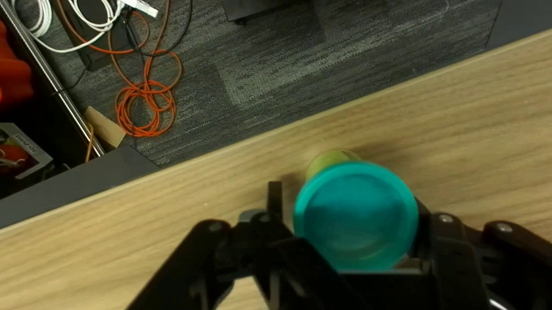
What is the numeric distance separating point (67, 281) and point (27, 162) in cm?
117.9

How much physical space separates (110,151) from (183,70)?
0.43 m

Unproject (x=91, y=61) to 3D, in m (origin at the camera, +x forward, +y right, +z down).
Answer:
(1.242, -0.729, -0.375)

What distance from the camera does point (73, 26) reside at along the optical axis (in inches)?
47.31

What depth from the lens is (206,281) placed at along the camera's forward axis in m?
0.10

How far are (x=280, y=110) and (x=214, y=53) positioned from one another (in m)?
0.33

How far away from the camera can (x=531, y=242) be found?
107 millimetres

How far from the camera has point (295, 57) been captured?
1.19 metres

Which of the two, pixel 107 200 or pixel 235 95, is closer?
pixel 107 200

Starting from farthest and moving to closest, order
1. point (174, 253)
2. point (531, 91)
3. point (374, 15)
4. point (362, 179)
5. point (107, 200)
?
point (374, 15) → point (107, 200) → point (531, 91) → point (362, 179) → point (174, 253)

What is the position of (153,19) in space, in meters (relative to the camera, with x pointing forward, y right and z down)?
(1.187, -0.465, -0.519)

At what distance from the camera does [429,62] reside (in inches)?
45.75

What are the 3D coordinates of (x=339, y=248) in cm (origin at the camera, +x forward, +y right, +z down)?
(13.8, 2.7, 4.0)

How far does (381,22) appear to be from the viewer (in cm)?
113.7

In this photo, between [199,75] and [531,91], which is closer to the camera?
[531,91]

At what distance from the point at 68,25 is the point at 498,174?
4.794 feet

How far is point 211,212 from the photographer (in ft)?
0.63

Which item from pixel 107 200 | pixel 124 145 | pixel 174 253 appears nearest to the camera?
pixel 174 253

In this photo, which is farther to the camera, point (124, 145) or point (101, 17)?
point (124, 145)

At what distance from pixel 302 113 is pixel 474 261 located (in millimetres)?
1165

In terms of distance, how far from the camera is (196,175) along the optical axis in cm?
18.7

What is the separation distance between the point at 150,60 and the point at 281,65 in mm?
509

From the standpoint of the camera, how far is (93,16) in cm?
118.7
